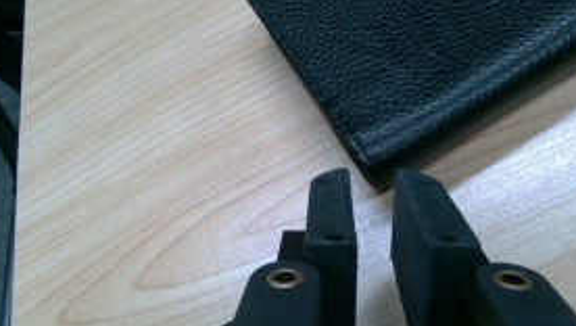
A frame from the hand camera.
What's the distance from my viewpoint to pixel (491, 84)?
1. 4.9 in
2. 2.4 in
1.
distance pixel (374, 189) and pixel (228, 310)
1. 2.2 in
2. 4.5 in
1.
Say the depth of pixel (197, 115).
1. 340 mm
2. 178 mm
2.
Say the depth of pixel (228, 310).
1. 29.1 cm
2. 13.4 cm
2.
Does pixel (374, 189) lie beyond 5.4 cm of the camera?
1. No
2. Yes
2.
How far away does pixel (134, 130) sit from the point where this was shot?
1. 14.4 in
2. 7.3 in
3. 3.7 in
2.
